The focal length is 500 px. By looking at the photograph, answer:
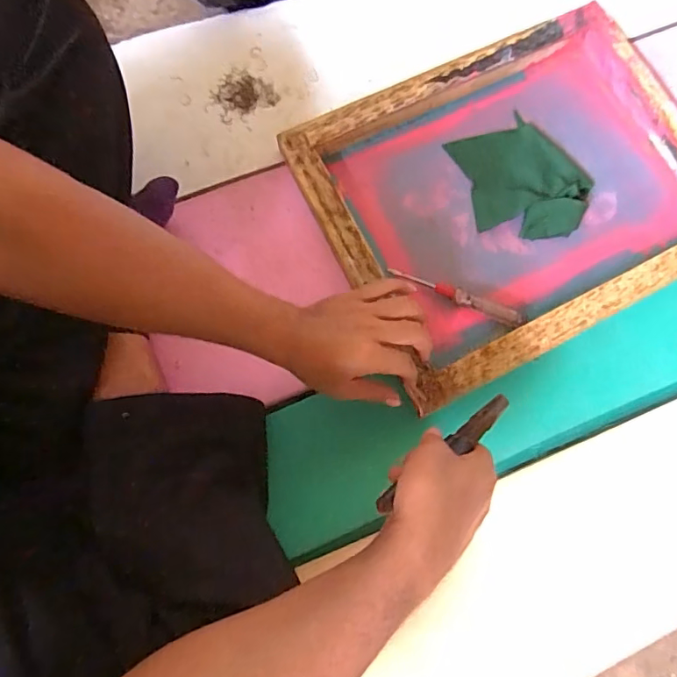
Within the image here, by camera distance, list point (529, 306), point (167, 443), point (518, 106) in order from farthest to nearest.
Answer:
point (518, 106), point (529, 306), point (167, 443)

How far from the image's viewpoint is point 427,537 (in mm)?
317

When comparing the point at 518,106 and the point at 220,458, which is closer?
the point at 220,458

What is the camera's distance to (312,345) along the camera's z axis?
1.489 feet

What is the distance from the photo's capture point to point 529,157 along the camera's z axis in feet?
1.92

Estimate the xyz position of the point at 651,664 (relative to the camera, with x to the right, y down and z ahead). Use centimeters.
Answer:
(31.4, 32.6, 48.8)

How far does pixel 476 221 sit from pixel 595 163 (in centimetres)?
17.6

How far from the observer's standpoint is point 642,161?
23.34 inches

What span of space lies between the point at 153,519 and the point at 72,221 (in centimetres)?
26.6

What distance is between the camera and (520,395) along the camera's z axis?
56.0 cm

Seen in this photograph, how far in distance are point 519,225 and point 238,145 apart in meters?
0.36

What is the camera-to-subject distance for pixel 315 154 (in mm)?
595

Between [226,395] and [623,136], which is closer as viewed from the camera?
[226,395]

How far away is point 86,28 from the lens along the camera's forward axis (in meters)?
0.48

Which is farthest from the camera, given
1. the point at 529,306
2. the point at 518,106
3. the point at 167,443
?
the point at 518,106

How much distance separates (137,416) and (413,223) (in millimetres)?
368

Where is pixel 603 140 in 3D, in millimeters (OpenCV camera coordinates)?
(335, -250, 605)

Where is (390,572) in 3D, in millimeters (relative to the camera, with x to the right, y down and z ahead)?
(33, 142, 308)

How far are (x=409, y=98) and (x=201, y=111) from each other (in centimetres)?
26.4

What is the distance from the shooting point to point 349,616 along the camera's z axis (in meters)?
0.30

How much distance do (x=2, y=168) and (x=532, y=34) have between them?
0.61 m

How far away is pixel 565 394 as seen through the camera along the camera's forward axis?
553mm
